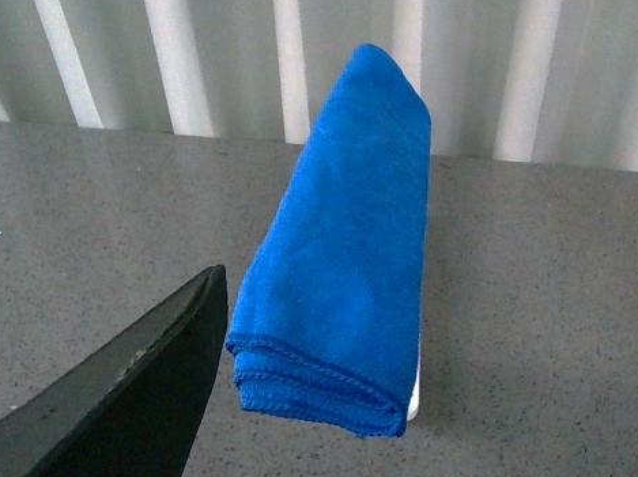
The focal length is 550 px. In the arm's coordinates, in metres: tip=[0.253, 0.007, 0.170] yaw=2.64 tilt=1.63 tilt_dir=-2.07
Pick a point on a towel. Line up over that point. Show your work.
Towel: at (340, 250)
Spot straight below the gripper: below the image
Offset right in the image ~ -0.036 m
Offset up in the image ~ 0.179 m
Image right, in the arm's axes = (cos(yaw), sin(yaw)) = (cos(2.64), sin(2.64)) = (-0.877, 0.481)
Image up, in the arm's axes = (-sin(yaw), cos(yaw)) = (-0.481, -0.877)
Move = offset right * image right + offset up * image up = -0.036 * (-0.877, 0.481) + 0.179 * (-0.481, -0.877) = (-0.055, -0.174) m
New position = tip + move = (0.253, 0.007) + (-0.055, -0.174) = (0.198, -0.167) m
Distance to move = sqrt((-0.055)**2 + (-0.174)**2) = 0.182 m
Lined up before the move (within 0.02 m)? 0.182 >= 0.02, so no
